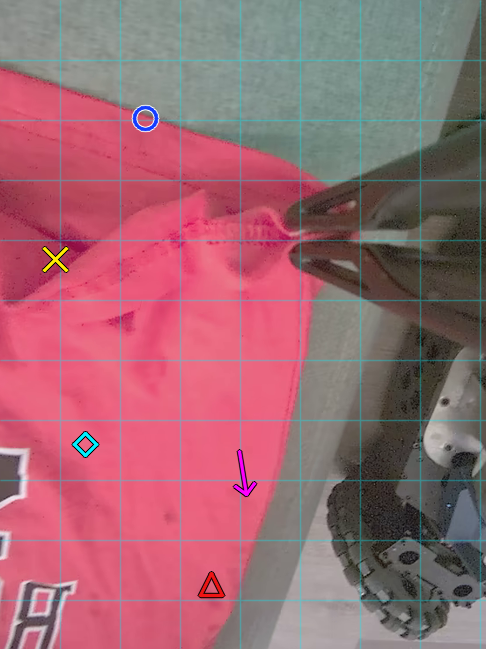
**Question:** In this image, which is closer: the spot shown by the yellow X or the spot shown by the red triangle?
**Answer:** Checking the spot shown by the yellow X against the spot shown by the red triangle, the one with less depth is the spot shown by the yellow X.

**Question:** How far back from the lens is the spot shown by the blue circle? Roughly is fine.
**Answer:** The z-distance from the camera to the spot shown by the blue circle is 13 cm.

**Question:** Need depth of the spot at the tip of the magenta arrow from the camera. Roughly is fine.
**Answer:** The picture puts the spot at the tip of the magenta arrow at a depth of 19 cm.

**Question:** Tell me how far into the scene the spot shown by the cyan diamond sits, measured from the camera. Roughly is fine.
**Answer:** In this image, the depth of the spot shown by the cyan diamond is roughly 18 cm.

